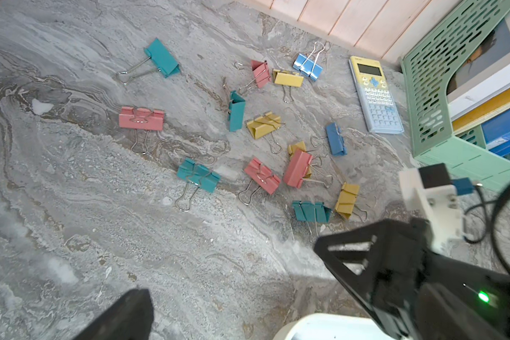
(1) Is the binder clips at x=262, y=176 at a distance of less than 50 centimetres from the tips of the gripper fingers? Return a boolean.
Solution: True
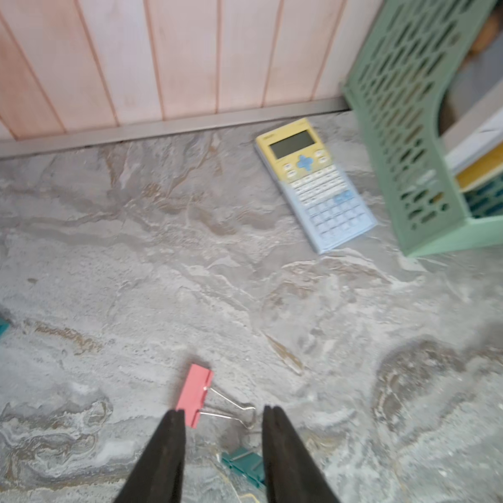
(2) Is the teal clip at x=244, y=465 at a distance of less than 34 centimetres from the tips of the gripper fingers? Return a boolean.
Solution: True
